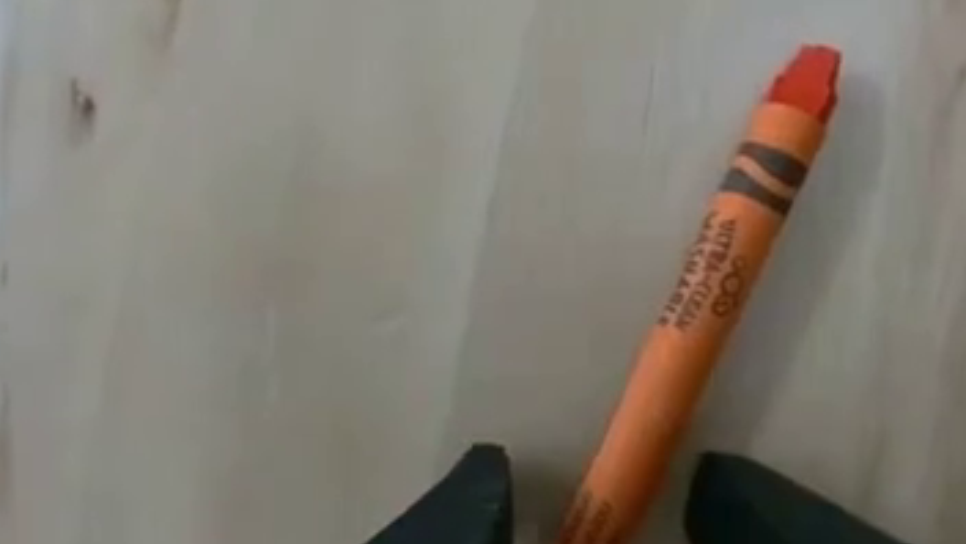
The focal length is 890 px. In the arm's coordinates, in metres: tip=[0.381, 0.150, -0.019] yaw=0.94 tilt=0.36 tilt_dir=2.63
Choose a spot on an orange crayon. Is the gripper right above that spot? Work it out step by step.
Orange crayon: pixel (786, 133)
Where the gripper would land: (625, 497)
Error right in the picture ≈ 0.015 m
Error up in the picture ≈ 0.039 m
Picture right, in the arm's axes = (cos(yaw), sin(yaw)) = (cos(0.94), sin(0.94)) = (0.590, 0.808)
Picture up, in the arm's axes = (-sin(yaw), cos(yaw)) = (-0.808, 0.590)
Move = error right * picture right + error up * picture up = 0.015 * (0.590, 0.808) + 0.039 * (-0.808, 0.590) = (-0.023, 0.035) m
Target = tip + move = (0.381, 0.150) + (-0.023, 0.035) = (0.358, 0.185) m
Distance to move = sqrt((-0.023)^2 + 0.035^2) = 0.042 m
Lined up (within 0.02 m)? 0.042 >= 0.02, so no
